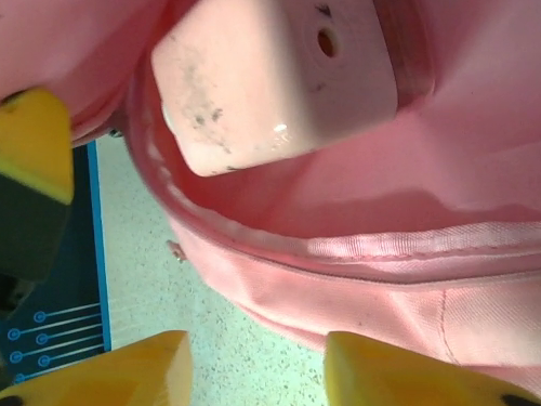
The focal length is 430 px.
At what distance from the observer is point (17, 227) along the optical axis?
0.138 m

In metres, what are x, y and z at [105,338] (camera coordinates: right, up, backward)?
(-0.288, -0.236, -0.727)

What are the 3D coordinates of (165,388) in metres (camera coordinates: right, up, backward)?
(-0.018, -0.032, -0.073)

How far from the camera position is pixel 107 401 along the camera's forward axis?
6.9 centimetres

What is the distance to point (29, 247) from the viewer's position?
0.474 feet

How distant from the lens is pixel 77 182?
0.704 meters

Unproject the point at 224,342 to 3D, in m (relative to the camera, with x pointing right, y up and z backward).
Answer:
(-0.043, -0.130, -0.396)

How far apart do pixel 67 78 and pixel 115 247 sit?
1.627 ft

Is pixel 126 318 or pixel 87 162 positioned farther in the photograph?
pixel 87 162

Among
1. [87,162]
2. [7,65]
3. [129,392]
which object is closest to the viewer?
[129,392]

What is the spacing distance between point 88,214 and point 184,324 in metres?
0.357

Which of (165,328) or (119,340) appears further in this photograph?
(119,340)

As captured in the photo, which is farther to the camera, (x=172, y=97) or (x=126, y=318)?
(x=126, y=318)

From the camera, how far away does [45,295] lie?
0.676 metres

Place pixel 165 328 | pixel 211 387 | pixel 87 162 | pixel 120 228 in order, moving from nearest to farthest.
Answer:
pixel 211 387, pixel 165 328, pixel 120 228, pixel 87 162

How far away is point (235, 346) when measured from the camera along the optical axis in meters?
0.381

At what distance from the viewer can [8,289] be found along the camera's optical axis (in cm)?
15.6

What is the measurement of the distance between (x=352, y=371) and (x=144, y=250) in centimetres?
48.5

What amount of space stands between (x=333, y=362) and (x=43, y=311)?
71.2 cm

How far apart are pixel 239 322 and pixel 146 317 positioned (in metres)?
0.217

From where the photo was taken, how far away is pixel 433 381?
7.2 centimetres

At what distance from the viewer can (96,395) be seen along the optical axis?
7.1cm

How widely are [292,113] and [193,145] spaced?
4.6 centimetres
